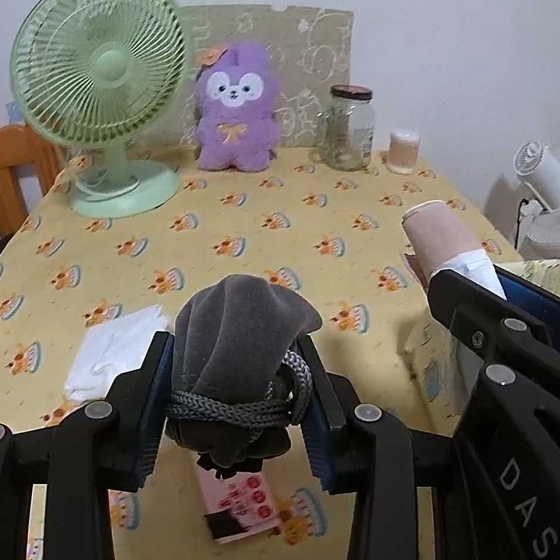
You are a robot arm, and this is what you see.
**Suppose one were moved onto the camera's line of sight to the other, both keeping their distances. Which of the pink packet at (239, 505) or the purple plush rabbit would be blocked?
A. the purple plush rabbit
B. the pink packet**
A.

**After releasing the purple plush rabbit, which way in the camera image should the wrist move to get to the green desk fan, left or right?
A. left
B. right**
A.

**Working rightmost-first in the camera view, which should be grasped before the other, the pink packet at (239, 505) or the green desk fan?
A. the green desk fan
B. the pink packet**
B.

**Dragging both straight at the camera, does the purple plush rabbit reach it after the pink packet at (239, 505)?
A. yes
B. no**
A.

